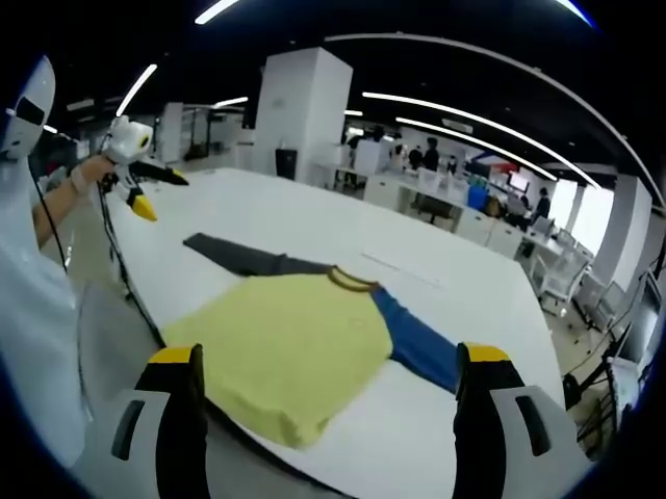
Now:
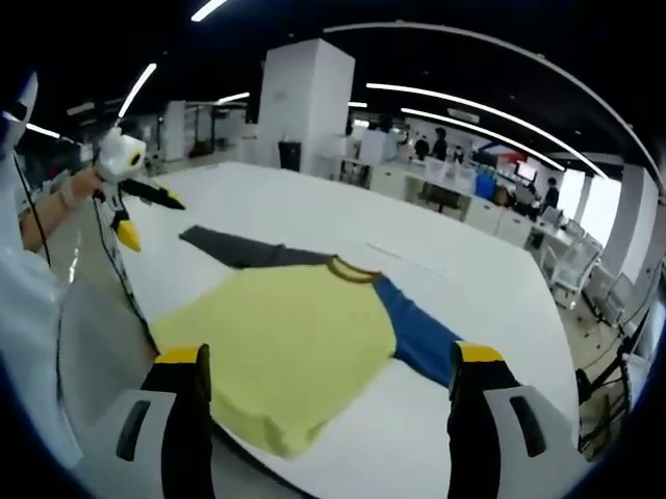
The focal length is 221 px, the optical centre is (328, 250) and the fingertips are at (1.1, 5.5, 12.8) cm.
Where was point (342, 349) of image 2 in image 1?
[344, 352]
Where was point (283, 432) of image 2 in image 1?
[297, 426]
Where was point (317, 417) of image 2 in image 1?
[323, 413]
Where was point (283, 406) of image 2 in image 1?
[294, 403]
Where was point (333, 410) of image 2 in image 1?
[336, 407]
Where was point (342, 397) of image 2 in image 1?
[346, 394]
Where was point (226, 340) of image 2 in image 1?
[235, 343]
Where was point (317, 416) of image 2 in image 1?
[322, 412]
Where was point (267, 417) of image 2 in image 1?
[282, 412]
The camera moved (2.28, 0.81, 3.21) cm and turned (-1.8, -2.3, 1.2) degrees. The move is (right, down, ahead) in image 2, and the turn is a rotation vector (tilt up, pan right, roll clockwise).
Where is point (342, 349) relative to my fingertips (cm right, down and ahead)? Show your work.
Same point in image 1: (344, 352)
Lens distortion: small
With the camera's turn undone = (344, 352) rotated by (1.8, 2.3, -1.2) degrees = (355, 344)
Shift in x = 355 - 342 = 13 px
Pixels from centre = 355 - 328 = 27 px
Depth = (focal length * move right - pixels from centre * move ahead) / shift = (221 * 2.28 - 27 * 3.21) / 13 = (503.88 - 86.67) / 13 = 417.21 / 13 = 32.1 cm
Right of the camera ~ 2.2 cm
Down from the camera ~ 15.7 cm
From the fingertips = (right, down, depth) - fingertips = (2.2, 15.7, 32.1) - (1.1, 5.5, 12.8) = (1.1, 10.2, 19.3) cm
If I closed now, would that point be between the fingertips? no
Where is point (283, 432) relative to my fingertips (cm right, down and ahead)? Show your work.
Same point in image 1: (297, 426)
Lens distortion: too large to triangulate
Depth ~ 18.1 cm
Right of the camera ~ -5.1 cm
Down from the camera ~ 20.6 cm
From the fingertips = (right, down, depth) - fingertips = (-5.1, 20.6, 18.1) - (1.1, 5.5, 12.8) = (-6.2, 15.1, 5.3) cm
If I closed now, would that point be between the fingertips? no
